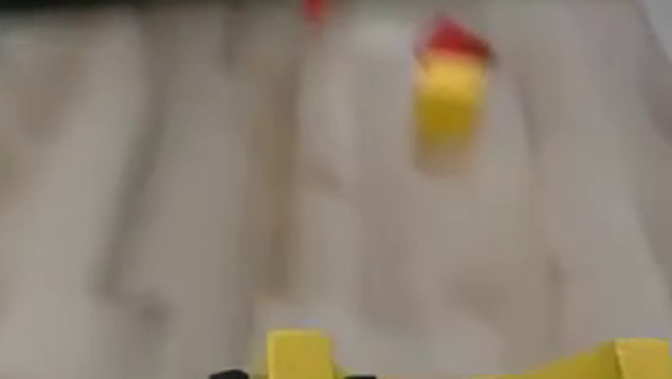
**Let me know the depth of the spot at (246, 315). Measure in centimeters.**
about 34.0 cm

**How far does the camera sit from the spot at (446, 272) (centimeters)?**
about 35.4 cm

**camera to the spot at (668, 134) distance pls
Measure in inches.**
about 16.3 in

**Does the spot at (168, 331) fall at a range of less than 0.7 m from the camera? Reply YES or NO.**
YES

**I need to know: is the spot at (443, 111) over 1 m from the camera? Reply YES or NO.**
NO

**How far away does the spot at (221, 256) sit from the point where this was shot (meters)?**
about 0.370 m

